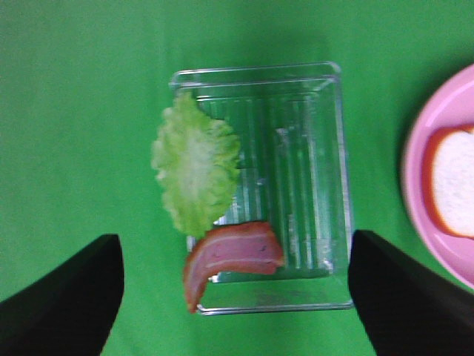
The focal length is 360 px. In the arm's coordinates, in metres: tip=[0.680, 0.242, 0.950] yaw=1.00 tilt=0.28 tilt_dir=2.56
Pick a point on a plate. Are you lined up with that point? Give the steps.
Plate: at (449, 107)
Going straight down, the gripper lands at: (229, 176)
Error right in the picture ≈ 0.193 m
Error up in the picture ≈ 0.066 m
Picture right, in the arm's axes = (cos(yaw), sin(yaw)) = (cos(1.00), sin(1.00)) = (0.540, 0.841)
Picture up, in the arm's axes = (-sin(yaw), cos(yaw)) = (-0.841, 0.540)
Move = error right · picture right + error up · picture up = 0.193 · (0.540, 0.841) + 0.066 · (-0.841, 0.540) = (0.049, 0.198) m
Target = tip + move = (0.680, 0.242) + (0.049, 0.198) = (0.729, 0.440) m
Length of the move = √(0.049² + 0.198²) = 0.204 m
Lined up (within 0.02 m)? 0.204 ≥ 0.02, so no
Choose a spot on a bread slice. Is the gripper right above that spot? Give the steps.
Bread slice: at (448, 157)
Going straight down, the gripper lands at: (229, 176)
Error right in the picture ≈ 0.185 m
Error up in the picture ≈ 0.023 m
Picture right, in the arm's axes = (cos(yaw), sin(yaw)) = (cos(1.00), sin(1.00)) = (0.540, 0.841)
Picture up, in the arm's axes = (-sin(yaw), cos(yaw)) = (-0.841, 0.540)
Move = error right · picture right + error up · picture up = 0.185 · (0.540, 0.841) + 0.023 · (-0.841, 0.540) = (0.081, 0.168) m
Target = tip + move = (0.680, 0.242) + (0.081, 0.168) = (0.761, 0.410) m
Length of the move = √(0.081² + 0.168²) = 0.187 m
Lined up (within 0.02 m)? 0.187 ≥ 0.02, so no
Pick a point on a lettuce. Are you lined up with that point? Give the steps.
Lettuce: at (196, 147)
Going straight down, the gripper lands at: (229, 176)
Error right in the picture ≈ -0.029 m
Error up in the picture ≈ 0.027 m
Picture right, in the arm's axes = (cos(yaw), sin(yaw)) = (cos(1.00), sin(1.00)) = (0.540, 0.841)
Picture up, in the arm's axes = (-sin(yaw), cos(yaw)) = (-0.841, 0.540)
Move = error right · picture right + error up · picture up = -0.029 · (0.540, 0.841) + 0.027 · (-0.841, 0.540) = (-0.038, -0.010) m
Target = tip + move = (0.680, 0.242) + (-0.038, -0.010) = (0.642, 0.232) m
Length of the move = √((-0.038)² + (-0.010)²) = 0.039 m
Lined up (within 0.02 m)? 0.039 ≥ 0.02, so no
